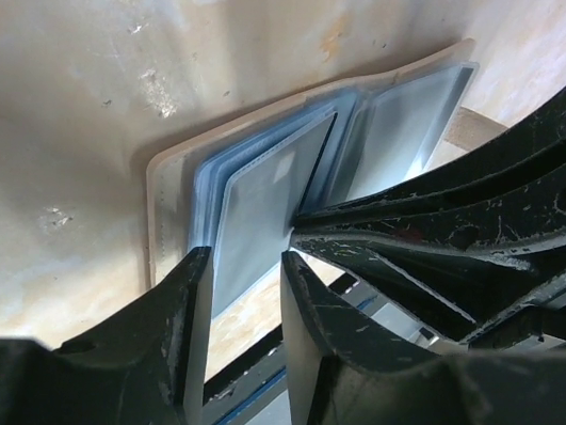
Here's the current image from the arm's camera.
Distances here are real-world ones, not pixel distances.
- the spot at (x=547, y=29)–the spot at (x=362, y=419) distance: 0.29 m
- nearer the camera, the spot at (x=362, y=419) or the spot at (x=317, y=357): the spot at (x=362, y=419)
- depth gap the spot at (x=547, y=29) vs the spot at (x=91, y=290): 0.13 m
